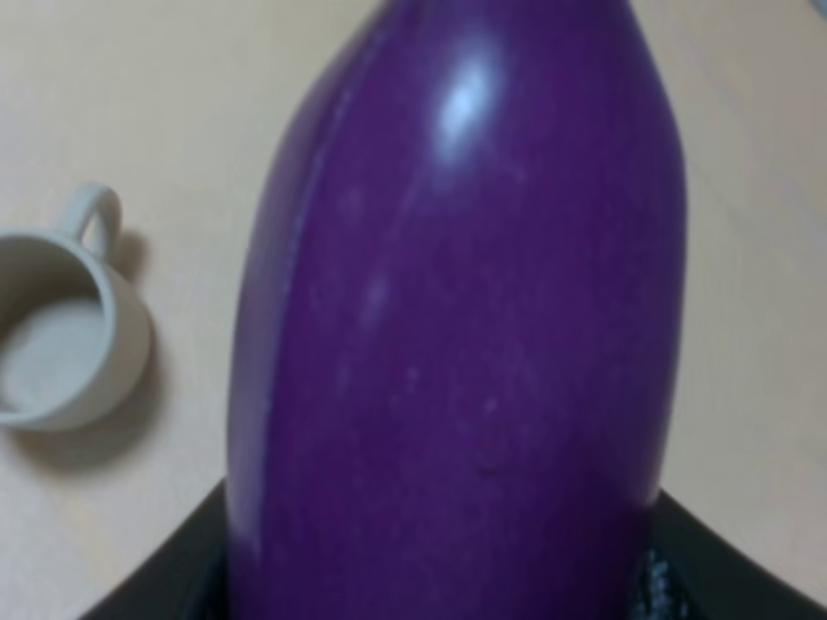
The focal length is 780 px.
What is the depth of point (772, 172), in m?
0.272
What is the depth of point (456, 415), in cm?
6.9
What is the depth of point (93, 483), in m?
0.242
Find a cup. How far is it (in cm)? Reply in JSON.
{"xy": [75, 330], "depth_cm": 25.0}
